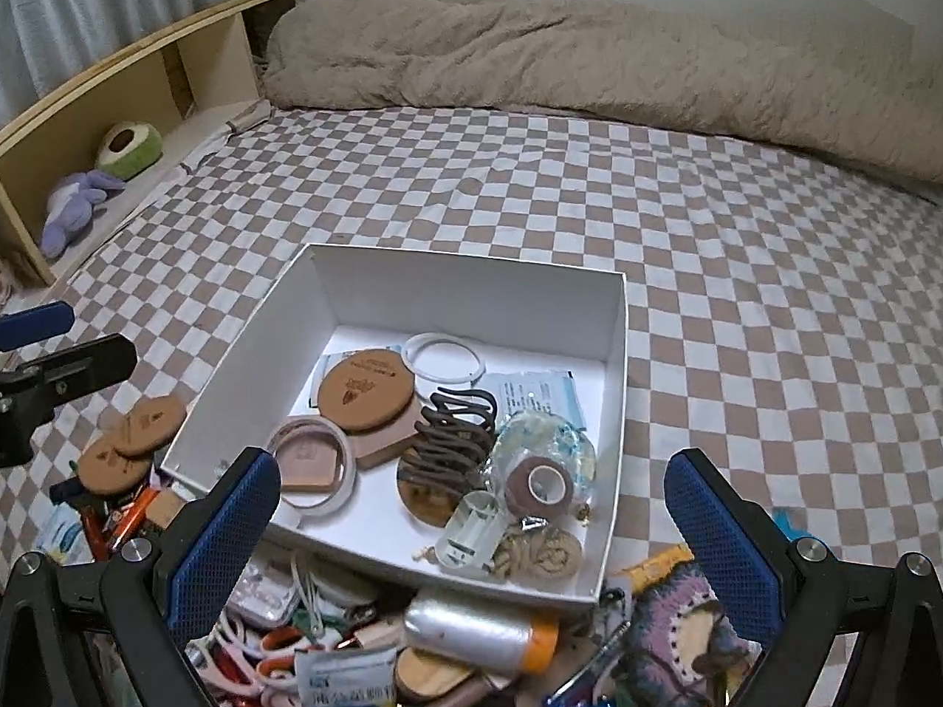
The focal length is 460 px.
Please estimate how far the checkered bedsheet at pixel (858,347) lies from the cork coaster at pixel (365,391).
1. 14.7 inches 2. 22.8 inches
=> 2.
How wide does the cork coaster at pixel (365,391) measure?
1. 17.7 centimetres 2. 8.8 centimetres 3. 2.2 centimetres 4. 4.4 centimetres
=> 2.
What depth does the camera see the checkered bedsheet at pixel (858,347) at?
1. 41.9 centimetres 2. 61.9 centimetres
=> 1.
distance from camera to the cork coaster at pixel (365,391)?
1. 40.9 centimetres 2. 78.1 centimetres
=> 1.
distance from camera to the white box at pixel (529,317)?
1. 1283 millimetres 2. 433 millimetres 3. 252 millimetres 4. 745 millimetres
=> 2.
